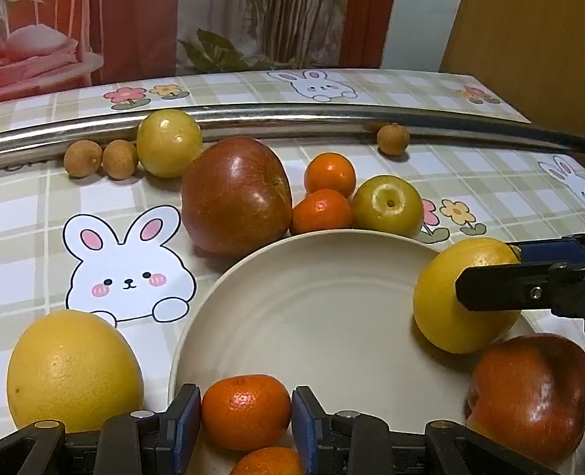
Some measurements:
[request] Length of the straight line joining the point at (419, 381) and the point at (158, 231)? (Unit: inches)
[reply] 6.8 inches
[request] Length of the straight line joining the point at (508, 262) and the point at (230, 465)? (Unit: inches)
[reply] 6.1 inches
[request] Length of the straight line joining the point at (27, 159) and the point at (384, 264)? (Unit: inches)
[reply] 10.4 inches
